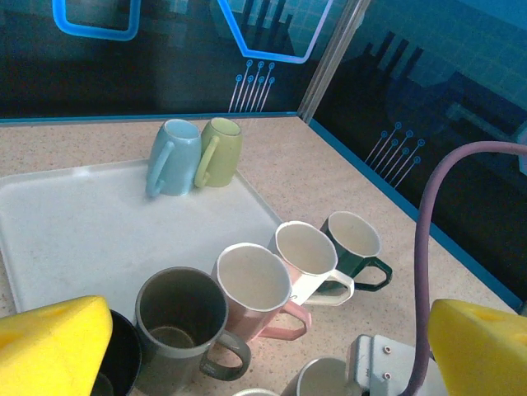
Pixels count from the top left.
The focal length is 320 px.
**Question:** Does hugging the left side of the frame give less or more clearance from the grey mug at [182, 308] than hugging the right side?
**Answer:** Less.

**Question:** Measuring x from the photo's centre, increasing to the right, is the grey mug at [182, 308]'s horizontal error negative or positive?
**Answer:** Negative.

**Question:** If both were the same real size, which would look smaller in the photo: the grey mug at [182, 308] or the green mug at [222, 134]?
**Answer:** The green mug.

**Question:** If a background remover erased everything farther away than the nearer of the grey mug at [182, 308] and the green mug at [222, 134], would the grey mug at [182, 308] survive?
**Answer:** Yes.

